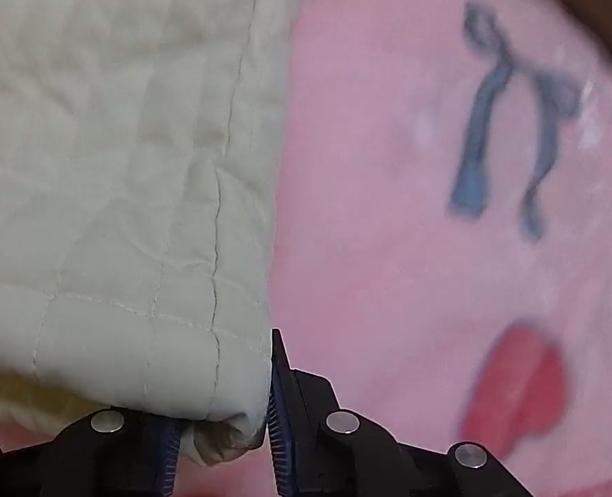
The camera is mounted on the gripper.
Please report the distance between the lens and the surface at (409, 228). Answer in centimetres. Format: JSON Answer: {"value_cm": 20.6}
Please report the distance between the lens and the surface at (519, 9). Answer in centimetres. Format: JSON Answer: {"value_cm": 32.5}
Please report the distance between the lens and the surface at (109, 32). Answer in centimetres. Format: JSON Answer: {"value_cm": 16.1}
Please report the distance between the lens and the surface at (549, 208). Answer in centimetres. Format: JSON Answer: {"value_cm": 24.3}
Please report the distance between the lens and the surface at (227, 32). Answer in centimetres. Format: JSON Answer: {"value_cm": 17.4}
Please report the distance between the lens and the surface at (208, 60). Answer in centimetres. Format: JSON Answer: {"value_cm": 16.8}
